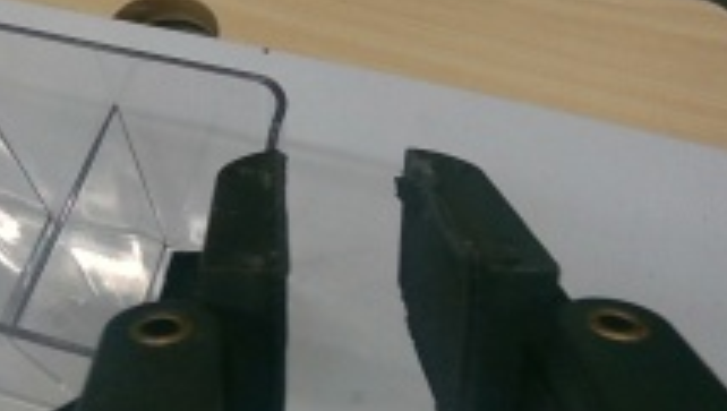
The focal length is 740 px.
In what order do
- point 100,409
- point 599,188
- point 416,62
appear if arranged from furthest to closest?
point 416,62 → point 599,188 → point 100,409

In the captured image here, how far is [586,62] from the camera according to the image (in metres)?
0.322

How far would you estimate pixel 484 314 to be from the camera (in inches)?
3.08

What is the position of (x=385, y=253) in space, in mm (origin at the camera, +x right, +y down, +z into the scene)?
(6, 15, 248)

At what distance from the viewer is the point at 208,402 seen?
0.061m

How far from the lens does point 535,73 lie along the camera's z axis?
12.51 inches

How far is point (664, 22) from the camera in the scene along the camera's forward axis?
0.337 metres

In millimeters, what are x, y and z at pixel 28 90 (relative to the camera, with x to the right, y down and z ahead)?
(-83, -29, 175)

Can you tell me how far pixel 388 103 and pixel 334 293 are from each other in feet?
0.254

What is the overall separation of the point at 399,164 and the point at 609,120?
0.327 feet

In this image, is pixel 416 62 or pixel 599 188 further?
pixel 416 62

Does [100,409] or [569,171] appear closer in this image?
[100,409]

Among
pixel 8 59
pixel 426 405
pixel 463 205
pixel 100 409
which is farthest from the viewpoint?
pixel 426 405

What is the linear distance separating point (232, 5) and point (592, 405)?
29.3 cm

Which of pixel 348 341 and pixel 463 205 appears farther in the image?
pixel 348 341

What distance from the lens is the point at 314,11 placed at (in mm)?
327

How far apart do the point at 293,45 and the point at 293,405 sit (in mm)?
161

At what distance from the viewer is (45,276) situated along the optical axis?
0.230 m

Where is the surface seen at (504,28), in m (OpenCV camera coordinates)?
(0.061, -0.078, 0.329)

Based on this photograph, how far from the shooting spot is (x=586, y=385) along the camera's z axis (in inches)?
2.63

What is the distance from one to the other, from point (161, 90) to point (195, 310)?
0.332 ft

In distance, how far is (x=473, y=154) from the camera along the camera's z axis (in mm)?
268

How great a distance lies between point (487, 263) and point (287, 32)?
0.855 ft
